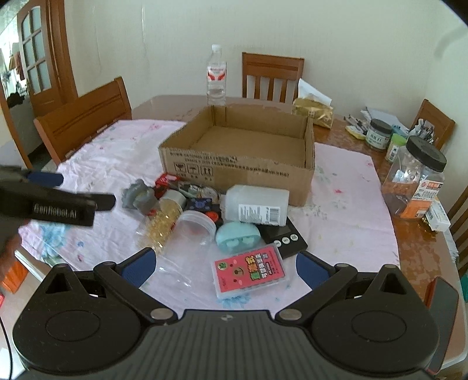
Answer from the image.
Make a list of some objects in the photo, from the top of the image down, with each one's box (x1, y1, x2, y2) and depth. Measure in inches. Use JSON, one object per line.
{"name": "clear water bottle", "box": [207, 44, 226, 106], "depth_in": 22.3}
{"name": "wooden chair", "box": [242, 52, 304, 103], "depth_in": 44.2}
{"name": "wooden chair", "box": [34, 77, 132, 165], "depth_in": 20.3}
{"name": "gold tissue pack", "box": [292, 98, 333, 129], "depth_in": 22.4}
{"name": "cardboard box", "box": [159, 105, 315, 206], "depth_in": 18.0}
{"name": "large jar with black lid", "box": [366, 119, 393, 151], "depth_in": 18.6}
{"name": "gray plush toy", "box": [122, 179, 160, 215], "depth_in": 12.4}
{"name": "white plastic bottle", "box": [223, 185, 289, 226], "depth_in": 11.1}
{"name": "clear plastic jar", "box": [136, 189, 186, 256], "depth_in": 11.1}
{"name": "teal plastic object", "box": [215, 222, 261, 253], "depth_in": 11.0}
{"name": "red card box", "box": [213, 244, 286, 299], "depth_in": 9.9}

